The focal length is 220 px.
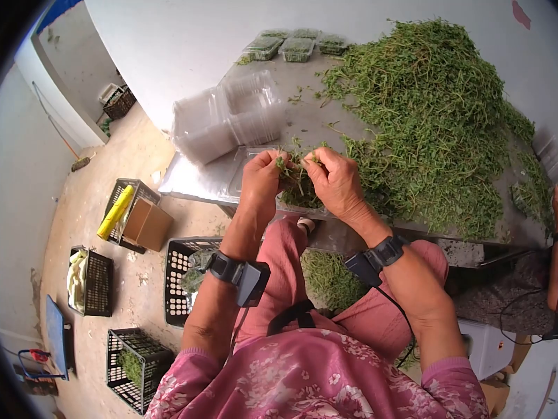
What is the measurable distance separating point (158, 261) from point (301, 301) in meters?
1.20

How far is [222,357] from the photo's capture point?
0.27m

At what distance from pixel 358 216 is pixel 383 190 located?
157 mm

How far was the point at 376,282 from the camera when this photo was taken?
0.976 feet

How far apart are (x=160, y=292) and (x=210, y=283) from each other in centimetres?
120.5

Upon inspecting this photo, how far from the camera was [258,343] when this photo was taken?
307 millimetres

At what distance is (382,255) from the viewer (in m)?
0.28

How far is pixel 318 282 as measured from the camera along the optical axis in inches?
42.45

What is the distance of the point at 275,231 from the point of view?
550mm

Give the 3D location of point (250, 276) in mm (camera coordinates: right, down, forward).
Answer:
(-39, 87, 273)

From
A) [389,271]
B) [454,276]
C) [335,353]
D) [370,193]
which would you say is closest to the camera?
[335,353]

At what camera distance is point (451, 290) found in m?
0.84

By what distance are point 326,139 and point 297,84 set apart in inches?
9.69

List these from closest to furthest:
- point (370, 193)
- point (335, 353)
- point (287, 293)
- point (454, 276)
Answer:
point (335, 353)
point (370, 193)
point (287, 293)
point (454, 276)

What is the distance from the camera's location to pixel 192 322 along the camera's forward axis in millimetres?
276

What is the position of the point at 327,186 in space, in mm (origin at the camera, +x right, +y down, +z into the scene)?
(68, -32, 293)

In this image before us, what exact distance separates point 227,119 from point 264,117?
0.246ft

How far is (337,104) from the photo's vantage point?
20.31 inches

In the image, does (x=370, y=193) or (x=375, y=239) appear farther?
(x=370, y=193)

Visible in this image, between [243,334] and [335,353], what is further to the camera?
[243,334]

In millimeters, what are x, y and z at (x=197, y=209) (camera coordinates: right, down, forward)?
(-538, -1, 1348)

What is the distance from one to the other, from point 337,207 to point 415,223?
0.682 ft
